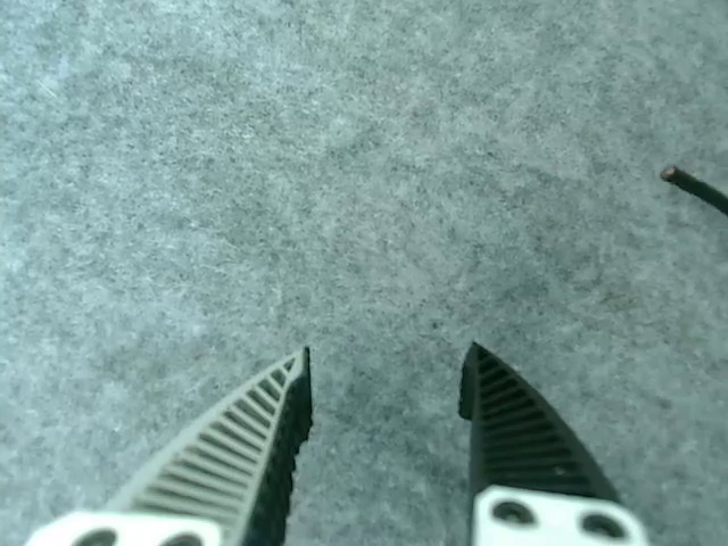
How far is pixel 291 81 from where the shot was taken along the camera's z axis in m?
0.170

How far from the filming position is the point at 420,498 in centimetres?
15.6

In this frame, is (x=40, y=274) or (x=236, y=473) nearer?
(x=236, y=473)

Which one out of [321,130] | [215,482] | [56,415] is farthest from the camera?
[321,130]

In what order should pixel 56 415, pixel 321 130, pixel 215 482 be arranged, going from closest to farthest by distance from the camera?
pixel 215 482 < pixel 56 415 < pixel 321 130

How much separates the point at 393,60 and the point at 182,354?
119 millimetres

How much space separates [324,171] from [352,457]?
0.090m

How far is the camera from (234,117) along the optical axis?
165 mm

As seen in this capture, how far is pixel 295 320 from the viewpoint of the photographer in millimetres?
159

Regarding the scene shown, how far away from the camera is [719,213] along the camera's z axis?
18.6 cm

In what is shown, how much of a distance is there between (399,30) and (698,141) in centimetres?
11.6

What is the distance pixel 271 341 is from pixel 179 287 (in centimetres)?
3.2

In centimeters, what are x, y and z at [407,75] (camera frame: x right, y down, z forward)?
(1.6, -6.8, 17.7)

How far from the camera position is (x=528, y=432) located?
0.093m

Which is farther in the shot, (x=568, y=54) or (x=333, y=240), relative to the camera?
(x=568, y=54)

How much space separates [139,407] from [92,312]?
3.1 centimetres

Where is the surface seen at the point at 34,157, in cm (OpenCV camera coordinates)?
(-9.9, -3.5, 15.6)

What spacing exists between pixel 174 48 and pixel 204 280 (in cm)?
7.6

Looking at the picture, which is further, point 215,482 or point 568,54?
point 568,54

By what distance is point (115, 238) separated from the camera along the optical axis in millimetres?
155

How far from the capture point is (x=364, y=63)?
0.574 feet

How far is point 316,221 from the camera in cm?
16.4

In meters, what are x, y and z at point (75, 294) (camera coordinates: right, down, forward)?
(-0.084, 0.006, 0.152)
